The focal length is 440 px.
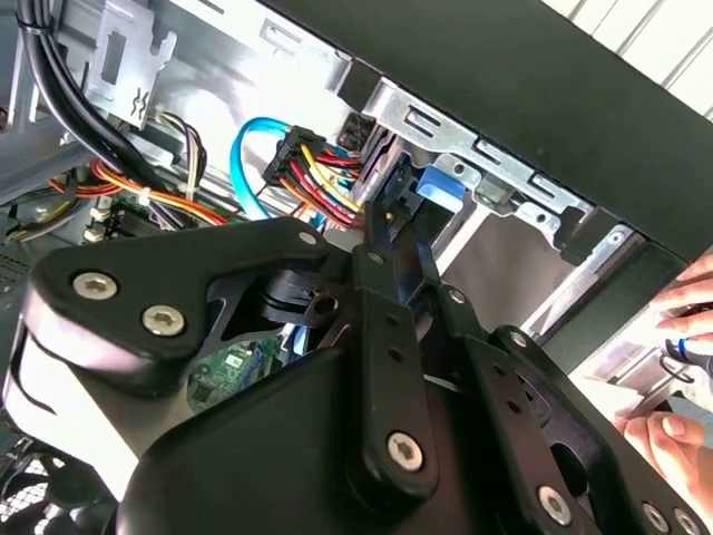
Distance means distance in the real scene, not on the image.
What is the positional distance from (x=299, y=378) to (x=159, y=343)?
2.4 centimetres

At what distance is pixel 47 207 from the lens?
12.77 inches

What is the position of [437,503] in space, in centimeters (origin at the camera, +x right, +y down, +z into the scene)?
(1.2, 3.6, 6.6)

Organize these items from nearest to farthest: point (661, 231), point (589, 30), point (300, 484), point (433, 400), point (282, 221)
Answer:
point (300, 484)
point (433, 400)
point (282, 221)
point (661, 231)
point (589, 30)

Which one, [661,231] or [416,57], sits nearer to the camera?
[416,57]

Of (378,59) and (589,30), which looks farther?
(589,30)

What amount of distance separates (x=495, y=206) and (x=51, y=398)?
0.139 meters

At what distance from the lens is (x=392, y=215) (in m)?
0.164

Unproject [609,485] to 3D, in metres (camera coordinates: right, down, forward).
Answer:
(0.048, 0.042, 0.083)

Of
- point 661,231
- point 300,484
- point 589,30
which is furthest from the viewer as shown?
point 589,30

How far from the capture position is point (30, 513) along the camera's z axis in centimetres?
31.8

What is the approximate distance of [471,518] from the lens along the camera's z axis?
66 mm

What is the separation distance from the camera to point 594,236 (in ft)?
0.489

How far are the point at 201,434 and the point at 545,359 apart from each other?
0.295 feet

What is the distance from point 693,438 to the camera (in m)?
0.383

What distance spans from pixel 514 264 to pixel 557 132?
11.7cm

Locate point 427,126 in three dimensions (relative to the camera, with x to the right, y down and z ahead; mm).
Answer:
(22, -42, 133)

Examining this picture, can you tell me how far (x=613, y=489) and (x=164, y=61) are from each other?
25.8 centimetres

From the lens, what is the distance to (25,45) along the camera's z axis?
159 mm

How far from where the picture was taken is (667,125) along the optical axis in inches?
4.93

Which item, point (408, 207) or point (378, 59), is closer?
point (378, 59)

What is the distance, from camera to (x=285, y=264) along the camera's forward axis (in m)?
0.104

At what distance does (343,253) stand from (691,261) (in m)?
0.117
